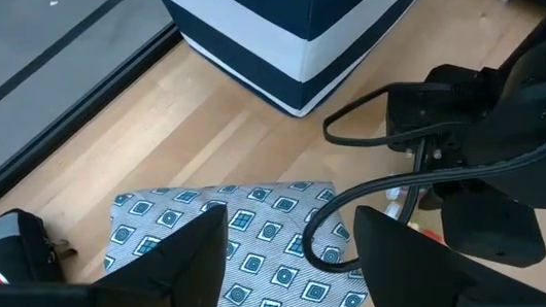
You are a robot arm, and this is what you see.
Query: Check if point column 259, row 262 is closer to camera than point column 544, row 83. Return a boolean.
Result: false
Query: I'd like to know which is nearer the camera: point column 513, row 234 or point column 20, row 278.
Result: point column 513, row 234
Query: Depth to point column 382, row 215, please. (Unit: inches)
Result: approx. 3.8 inches
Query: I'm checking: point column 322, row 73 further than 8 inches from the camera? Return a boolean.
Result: true
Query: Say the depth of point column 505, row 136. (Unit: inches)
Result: approx. 6.8 inches
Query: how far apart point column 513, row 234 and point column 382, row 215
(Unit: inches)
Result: approx. 6.5 inches
